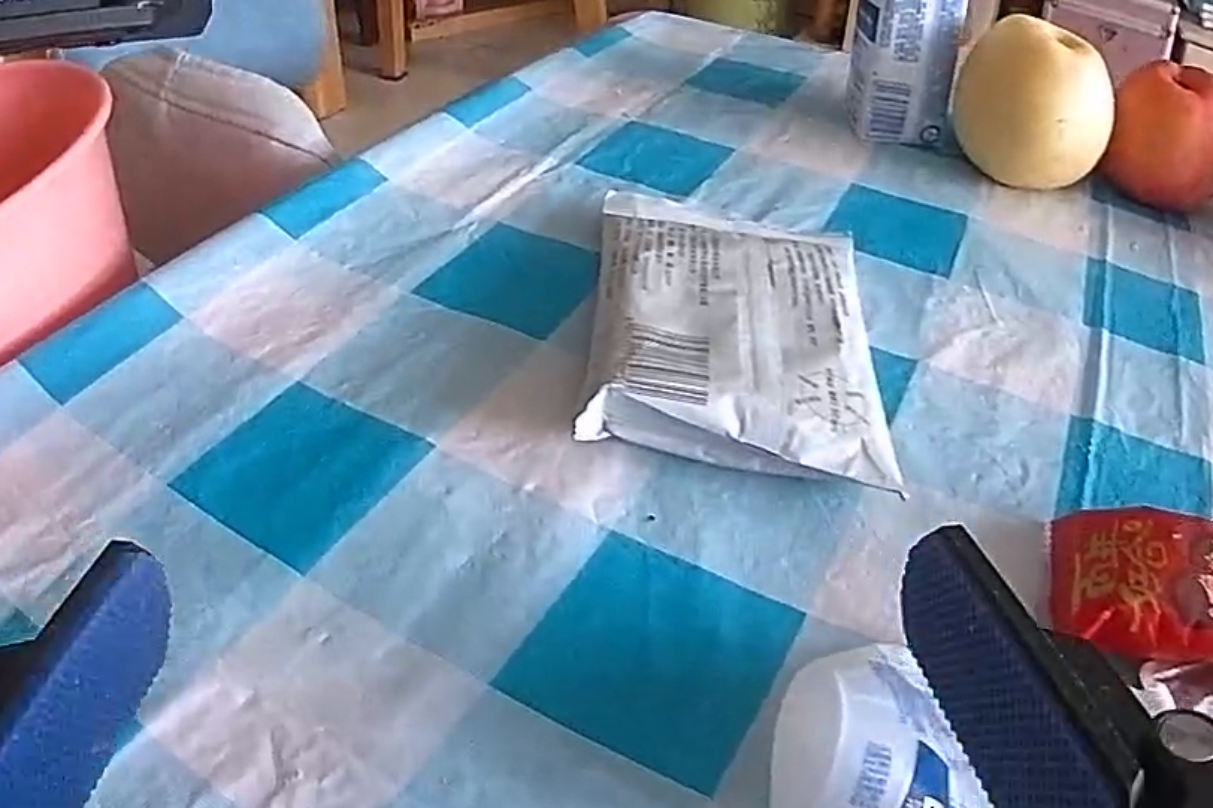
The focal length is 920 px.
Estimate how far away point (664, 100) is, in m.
0.46
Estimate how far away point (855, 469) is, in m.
0.23
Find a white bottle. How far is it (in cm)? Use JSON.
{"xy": [907, 17], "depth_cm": 38.1}
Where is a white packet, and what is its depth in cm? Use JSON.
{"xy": [735, 338], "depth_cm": 26.3}
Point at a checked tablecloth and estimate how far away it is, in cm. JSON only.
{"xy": [309, 465], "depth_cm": 24.9}
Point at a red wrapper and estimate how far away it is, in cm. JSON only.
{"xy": [1176, 599], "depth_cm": 17.1}
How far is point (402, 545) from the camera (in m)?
0.23
